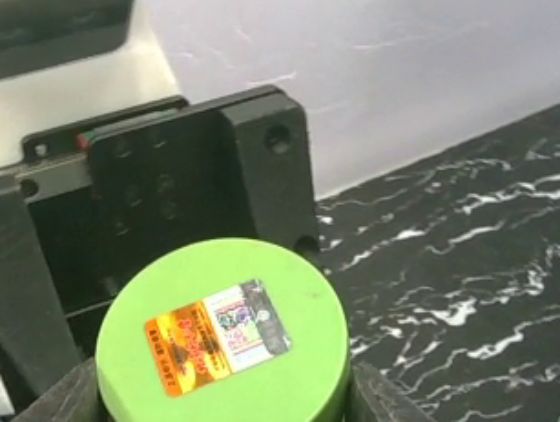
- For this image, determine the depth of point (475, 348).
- ~26.0 in
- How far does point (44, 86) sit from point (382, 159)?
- ~30.4 in
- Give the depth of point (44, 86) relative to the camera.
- ~7.6 in
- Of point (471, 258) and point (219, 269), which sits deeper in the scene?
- Point (471, 258)
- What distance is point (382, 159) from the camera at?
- ~36.9 in
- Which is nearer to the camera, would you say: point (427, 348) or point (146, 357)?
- Point (146, 357)
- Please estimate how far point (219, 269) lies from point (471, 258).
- ~25.1 in
